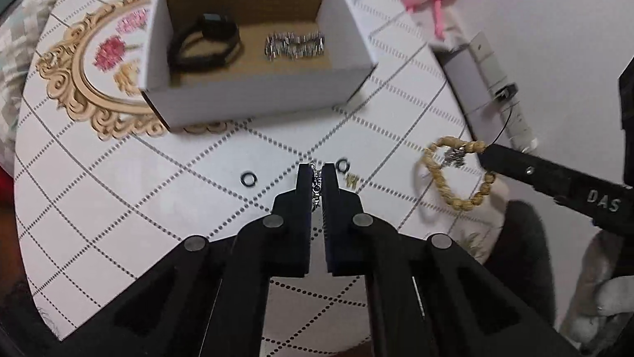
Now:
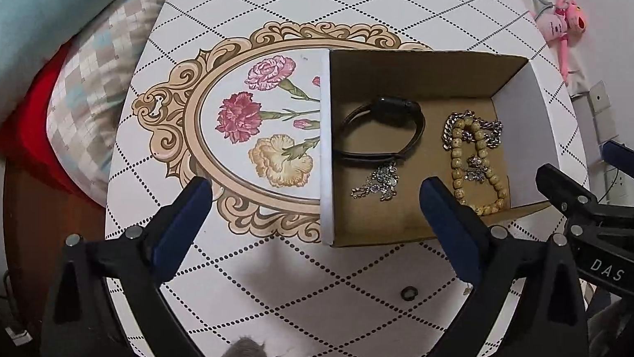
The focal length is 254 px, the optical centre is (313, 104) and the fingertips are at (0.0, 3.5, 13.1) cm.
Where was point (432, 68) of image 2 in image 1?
out of view
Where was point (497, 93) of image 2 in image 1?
[318, 14]
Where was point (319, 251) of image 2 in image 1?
[163, 143]
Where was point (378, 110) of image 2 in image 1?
[204, 28]
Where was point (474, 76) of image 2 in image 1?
out of view
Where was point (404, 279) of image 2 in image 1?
[242, 166]
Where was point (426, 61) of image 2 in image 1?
out of view
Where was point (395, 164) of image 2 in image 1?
[222, 69]
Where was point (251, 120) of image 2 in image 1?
[117, 53]
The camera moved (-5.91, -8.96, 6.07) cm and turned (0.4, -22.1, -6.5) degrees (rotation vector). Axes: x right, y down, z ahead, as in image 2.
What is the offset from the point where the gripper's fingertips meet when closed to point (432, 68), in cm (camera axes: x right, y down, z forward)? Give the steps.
Same point in image 1: out of view, so can't triangulate
Depth by eye ≈ 17.9 cm
Right of the camera ≈ 9.2 cm
Down from the camera ≈ -2.7 cm
From the fingertips = (right, down, depth) - fingertips = (9.2, -2.7, 17.9) - (0.0, 3.5, 13.1) = (9.2, -6.2, 4.8) cm
Between the fingers? no
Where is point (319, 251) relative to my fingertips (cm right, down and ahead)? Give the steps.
Same point in image 1: (163, 143)
Lens distortion: too large to triangulate
Depth by eye ≈ 17.5 cm
Right of the camera ≈ 0.4 cm
Down from the camera ≈ 11.6 cm
From the fingertips = (right, down, depth) - fingertips = (0.4, 11.6, 17.5) - (0.0, 3.5, 13.1) = (0.4, 8.1, 4.4) cm
Between the fingers? no
